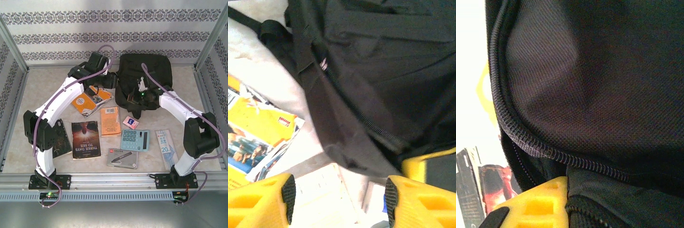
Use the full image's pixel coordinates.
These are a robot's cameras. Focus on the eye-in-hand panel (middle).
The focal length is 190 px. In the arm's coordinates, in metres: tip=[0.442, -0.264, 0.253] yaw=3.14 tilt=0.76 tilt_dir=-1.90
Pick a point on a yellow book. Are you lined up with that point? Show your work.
Yellow book: pixel (233, 123)
Going straight down, the gripper lands at: (299, 170)
Gap right in the picture ≈ -0.107 m
Gap up in the picture ≈ 0.071 m
Picture right, in the arm's axes = (cos(yaw), sin(yaw)) = (cos(3.14), sin(3.14)) = (-1.000, 0.002)
Picture up, in the arm's axes = (-sin(yaw), cos(yaw)) = (-0.002, -1.000)
Move = gap right × picture right + gap up × picture up = -0.107 × (-1.000, 0.002) + 0.071 × (-0.002, -1.000) = (0.107, -0.071) m
Target = tip + move = (0.442, -0.264) + (0.107, -0.071) = (0.549, -0.335) m
Length of the move = √(0.107² + (-0.071)²) = 0.128 m
Lined up (within 0.02 m)? 0.128 ≥ 0.02, so no
